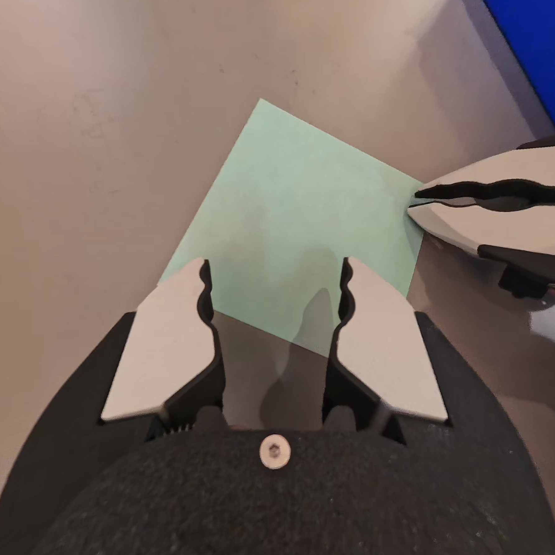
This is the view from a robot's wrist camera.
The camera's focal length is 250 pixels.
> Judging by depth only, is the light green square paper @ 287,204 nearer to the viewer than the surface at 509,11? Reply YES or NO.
YES.
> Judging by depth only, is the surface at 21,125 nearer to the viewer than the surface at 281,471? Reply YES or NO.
NO.
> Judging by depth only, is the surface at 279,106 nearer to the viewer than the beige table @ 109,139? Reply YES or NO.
NO.
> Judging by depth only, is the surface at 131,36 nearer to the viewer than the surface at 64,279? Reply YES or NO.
NO.
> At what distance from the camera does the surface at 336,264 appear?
Looking through the camera, the surface at 336,264 is about 17.2 cm away.
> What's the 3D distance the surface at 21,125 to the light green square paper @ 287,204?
The distance of the surface at 21,125 from the light green square paper @ 287,204 is about 16.7 cm.
